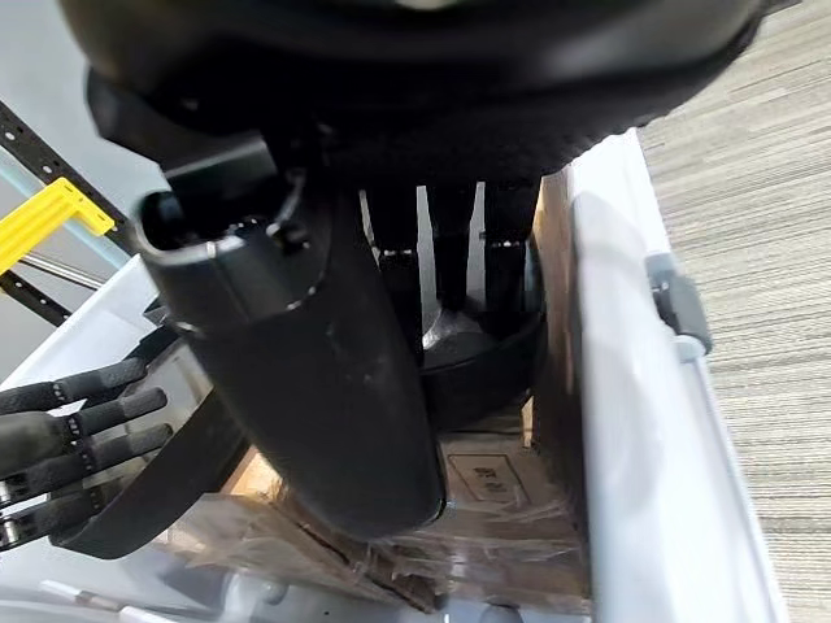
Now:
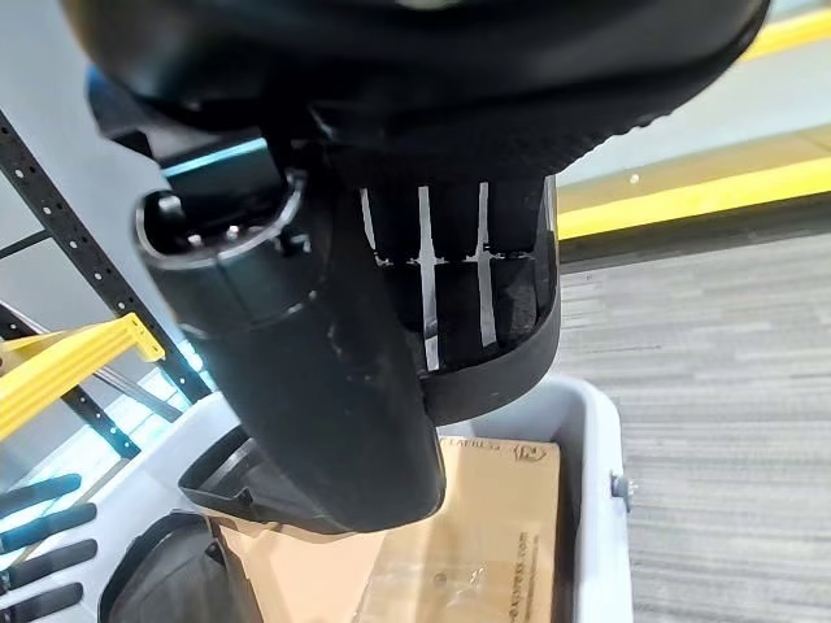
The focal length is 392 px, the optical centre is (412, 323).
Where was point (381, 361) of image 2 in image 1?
on the gripper
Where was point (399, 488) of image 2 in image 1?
on the gripper
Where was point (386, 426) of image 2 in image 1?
on the gripper
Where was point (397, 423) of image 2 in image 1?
on the gripper
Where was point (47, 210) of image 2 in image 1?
out of view
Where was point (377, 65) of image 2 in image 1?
on the gripper
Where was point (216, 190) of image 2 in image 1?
on the gripper
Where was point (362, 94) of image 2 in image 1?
on the gripper
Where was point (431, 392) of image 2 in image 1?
on the gripper
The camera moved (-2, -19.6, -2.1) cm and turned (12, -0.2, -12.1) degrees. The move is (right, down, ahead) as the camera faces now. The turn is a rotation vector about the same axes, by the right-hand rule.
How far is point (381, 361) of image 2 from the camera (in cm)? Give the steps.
In image 1: it moves with the camera, so can't triangulate
Depth by eye ≈ 6.5 cm
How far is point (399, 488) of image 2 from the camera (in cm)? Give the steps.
In image 1: it moves with the camera, so can't triangulate
Depth by eye ≈ 8.1 cm
